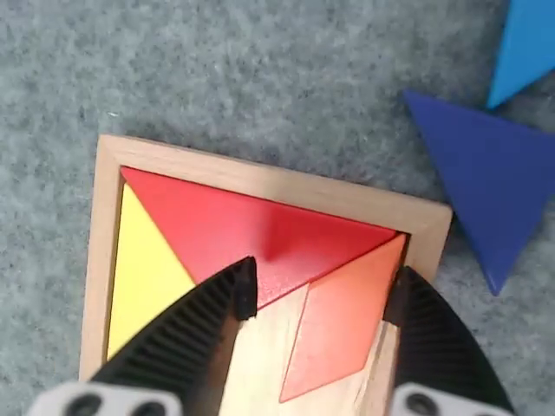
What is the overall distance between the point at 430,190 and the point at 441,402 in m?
0.068

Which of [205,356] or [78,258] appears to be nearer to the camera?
[205,356]

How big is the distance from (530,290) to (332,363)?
69mm

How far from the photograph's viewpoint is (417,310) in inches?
4.00

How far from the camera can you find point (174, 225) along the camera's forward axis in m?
0.140

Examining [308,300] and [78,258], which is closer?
[308,300]

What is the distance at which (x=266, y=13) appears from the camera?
12.6cm

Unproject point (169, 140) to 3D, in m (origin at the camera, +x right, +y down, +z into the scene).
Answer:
(-0.043, -0.025, 0.143)

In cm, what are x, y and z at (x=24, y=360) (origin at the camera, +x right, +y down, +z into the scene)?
(-12.3, 7.2, 18.4)

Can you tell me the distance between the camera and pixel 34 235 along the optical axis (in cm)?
16.7

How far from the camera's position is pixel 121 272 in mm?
153

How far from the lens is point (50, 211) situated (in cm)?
16.3

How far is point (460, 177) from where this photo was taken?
11.4 centimetres

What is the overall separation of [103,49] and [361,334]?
0.448 ft

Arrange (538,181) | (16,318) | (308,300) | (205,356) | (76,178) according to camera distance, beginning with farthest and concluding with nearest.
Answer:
(16,318) → (76,178) → (308,300) → (538,181) → (205,356)

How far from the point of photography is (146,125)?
144mm

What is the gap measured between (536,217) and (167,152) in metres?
0.116
